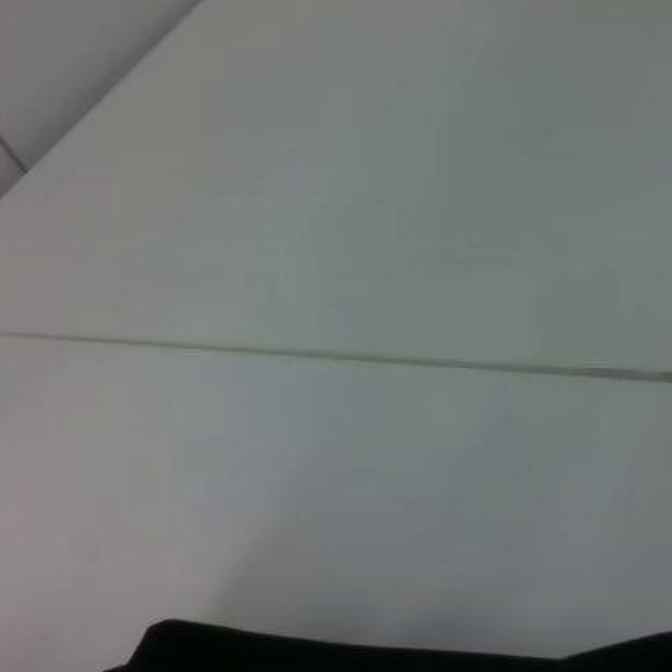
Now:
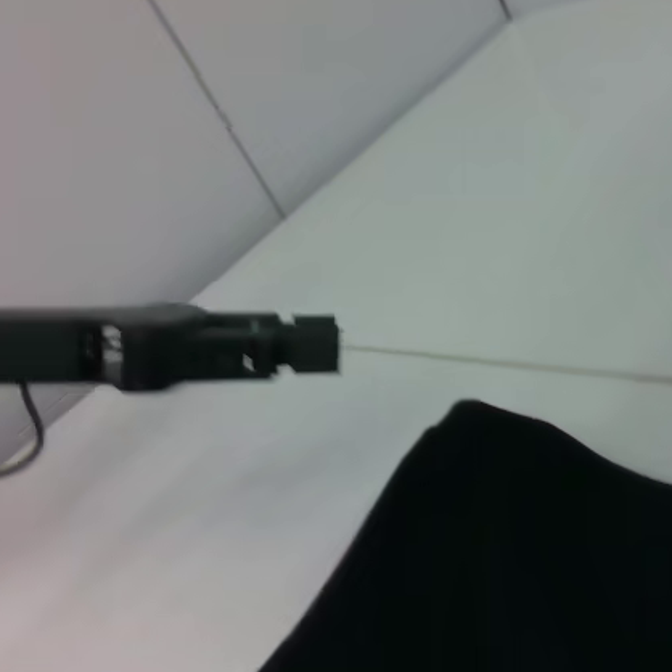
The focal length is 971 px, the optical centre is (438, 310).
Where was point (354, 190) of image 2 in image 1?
[109, 133]
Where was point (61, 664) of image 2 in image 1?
out of view
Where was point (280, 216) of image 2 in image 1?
[20, 170]
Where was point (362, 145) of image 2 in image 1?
[114, 76]
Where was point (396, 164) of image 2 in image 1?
[158, 100]
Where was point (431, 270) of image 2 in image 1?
[214, 235]
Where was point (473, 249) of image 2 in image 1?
[263, 207]
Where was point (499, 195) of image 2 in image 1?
[287, 136]
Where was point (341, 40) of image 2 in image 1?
out of view
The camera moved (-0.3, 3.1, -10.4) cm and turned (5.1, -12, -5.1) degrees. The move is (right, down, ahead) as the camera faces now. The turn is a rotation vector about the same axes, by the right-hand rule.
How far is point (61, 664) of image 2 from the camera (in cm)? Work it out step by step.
Match in image 1: out of view, so can't triangulate
Depth ≈ 51.6 cm
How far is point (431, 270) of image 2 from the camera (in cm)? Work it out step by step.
Match in image 1: (214, 235)
Lens distortion: small
With the camera's turn undone = (214, 235) rotated by (-5.1, 12, 5.1) degrees = (425, 312)
Parallax in y = 312 - 270 = 42 px
Pixels from centre = 312 - 310 = 2 px
Depth = (focal length × move down - pixels from centre × move ahead) / parallax = (971 × 3.1 - 2 × (-10.4)) / 42 = (3010.1 - (-20.8)) / 42 = 3030.9 / 42 = 72.2 cm
